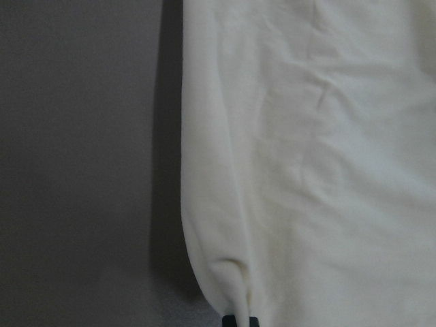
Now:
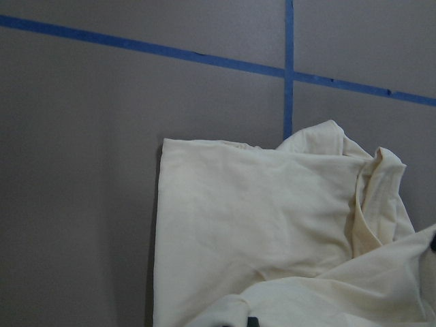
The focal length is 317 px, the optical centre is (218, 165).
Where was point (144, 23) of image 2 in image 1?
out of view
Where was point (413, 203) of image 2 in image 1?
out of view
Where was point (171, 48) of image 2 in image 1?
out of view
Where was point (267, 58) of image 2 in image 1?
out of view
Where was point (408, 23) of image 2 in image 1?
out of view
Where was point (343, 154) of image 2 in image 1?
out of view
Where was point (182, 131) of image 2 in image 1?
out of view
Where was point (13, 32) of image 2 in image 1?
out of view
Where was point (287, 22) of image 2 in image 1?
out of view
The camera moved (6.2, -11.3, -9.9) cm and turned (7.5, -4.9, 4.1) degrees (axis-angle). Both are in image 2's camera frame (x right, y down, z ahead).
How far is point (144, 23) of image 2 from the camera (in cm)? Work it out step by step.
Same point in image 1: out of view, so can't triangulate
Estimated depth ≈ 30.1 cm
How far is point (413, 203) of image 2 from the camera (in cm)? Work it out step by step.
Same point in image 1: out of view, so can't triangulate
Estimated depth ≈ 35.4 cm
